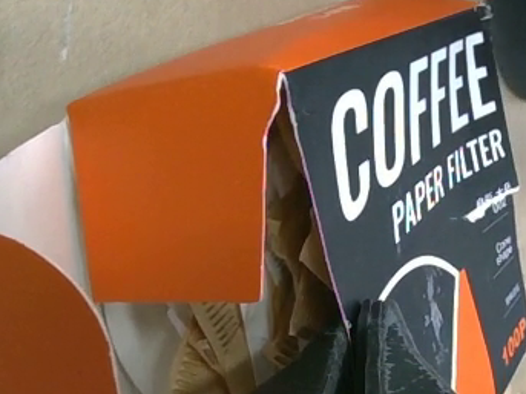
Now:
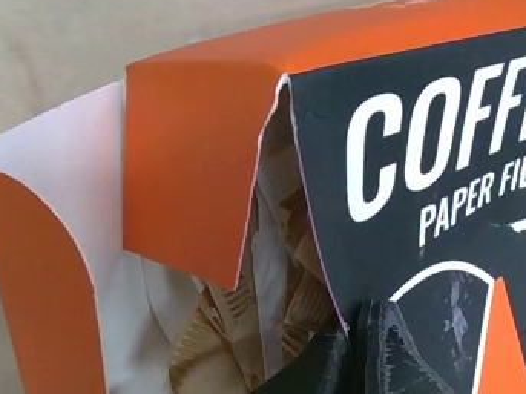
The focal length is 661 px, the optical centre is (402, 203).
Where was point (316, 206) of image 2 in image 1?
moved
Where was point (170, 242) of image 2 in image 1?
moved
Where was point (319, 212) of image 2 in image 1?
moved
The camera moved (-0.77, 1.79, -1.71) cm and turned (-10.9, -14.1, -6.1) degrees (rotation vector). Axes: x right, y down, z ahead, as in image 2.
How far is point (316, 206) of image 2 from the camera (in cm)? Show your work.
In image 1: it moved, so can't triangulate
Depth by eye ~ 12.4 cm
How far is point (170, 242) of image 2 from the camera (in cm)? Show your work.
In image 1: it moved, so can't triangulate
Depth by eye ~ 13.1 cm
